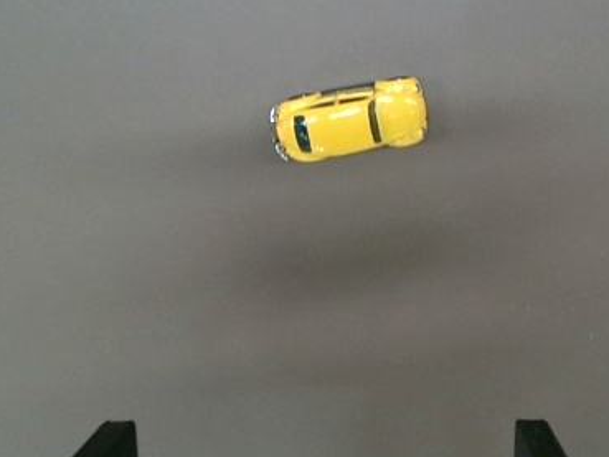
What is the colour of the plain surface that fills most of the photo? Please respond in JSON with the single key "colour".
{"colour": "grey"}

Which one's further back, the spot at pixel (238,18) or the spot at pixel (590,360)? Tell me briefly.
That's the spot at pixel (590,360).

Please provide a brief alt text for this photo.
Yellow toy car seen from above

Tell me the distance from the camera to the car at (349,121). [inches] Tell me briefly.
Around 16.7 in.

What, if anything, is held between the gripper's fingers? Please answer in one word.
Nothing

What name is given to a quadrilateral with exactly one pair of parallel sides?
A trapezium, or trapezoid

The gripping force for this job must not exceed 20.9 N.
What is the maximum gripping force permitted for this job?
The maximum permitted gripping force is 20.9 N.

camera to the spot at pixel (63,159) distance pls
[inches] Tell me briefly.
Around 18.9 in.

